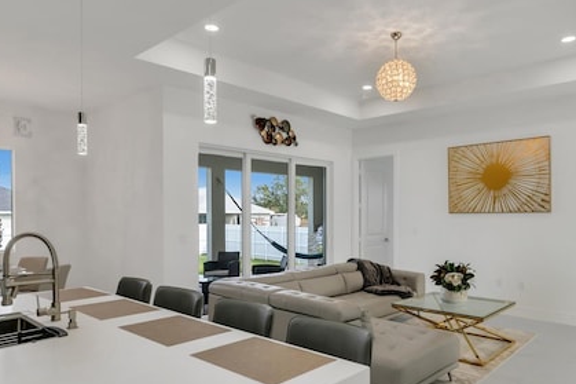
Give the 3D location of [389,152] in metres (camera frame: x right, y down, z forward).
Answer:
(1.73, -0.66, 7.14)

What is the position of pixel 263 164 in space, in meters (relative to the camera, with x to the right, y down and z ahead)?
(-0.36, -0.40, 6.47)

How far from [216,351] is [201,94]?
425 centimetres

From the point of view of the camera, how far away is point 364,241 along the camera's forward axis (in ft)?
25.2

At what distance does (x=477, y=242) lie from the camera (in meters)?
5.97

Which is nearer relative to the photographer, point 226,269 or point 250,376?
point 250,376

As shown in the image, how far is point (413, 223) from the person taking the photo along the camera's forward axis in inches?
265

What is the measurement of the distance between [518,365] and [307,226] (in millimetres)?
4010

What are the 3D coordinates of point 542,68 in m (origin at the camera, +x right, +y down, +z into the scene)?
(3.05, -1.47, 5.02)

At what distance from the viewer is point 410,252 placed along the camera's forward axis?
6710 mm

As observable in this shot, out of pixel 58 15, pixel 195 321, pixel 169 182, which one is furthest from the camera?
pixel 169 182

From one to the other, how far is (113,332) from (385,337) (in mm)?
2057

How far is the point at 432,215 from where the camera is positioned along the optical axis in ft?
21.4

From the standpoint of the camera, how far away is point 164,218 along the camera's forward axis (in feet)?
16.7

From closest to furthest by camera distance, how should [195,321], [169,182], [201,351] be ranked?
[201,351], [195,321], [169,182]

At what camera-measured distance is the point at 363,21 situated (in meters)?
4.07

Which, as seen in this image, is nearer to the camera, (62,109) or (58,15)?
(58,15)

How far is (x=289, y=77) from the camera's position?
583 centimetres

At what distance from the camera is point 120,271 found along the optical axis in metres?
5.69

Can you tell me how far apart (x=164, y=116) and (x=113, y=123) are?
1267 mm

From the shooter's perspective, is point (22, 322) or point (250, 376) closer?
point (250, 376)

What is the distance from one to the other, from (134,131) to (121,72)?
41.8 inches

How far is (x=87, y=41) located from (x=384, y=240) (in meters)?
5.80
